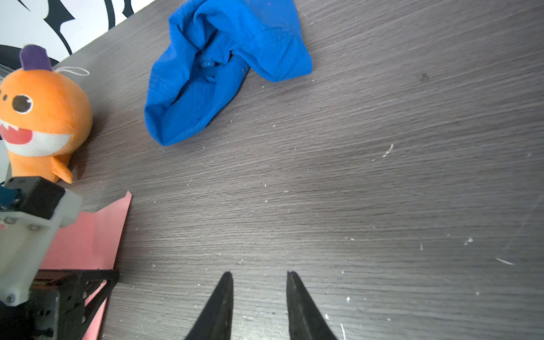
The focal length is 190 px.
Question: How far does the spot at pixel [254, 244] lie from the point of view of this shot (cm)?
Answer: Roughly 18.0 cm.

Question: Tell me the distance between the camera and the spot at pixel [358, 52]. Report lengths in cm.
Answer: Its depth is about 17.3 cm.

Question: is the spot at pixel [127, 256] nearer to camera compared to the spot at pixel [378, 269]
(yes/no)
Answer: no

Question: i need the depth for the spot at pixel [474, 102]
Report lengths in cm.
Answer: Roughly 13.4 cm from the viewpoint.

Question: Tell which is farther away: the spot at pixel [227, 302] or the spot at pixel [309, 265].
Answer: I think the spot at pixel [309, 265].

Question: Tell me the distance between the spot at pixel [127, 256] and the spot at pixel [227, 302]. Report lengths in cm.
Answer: Approximately 23.2 cm.

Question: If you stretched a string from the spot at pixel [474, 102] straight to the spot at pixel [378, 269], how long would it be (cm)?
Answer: Best guess: 13.0 cm.

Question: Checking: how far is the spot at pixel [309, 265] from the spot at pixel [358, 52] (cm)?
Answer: Close to 18.2 cm.

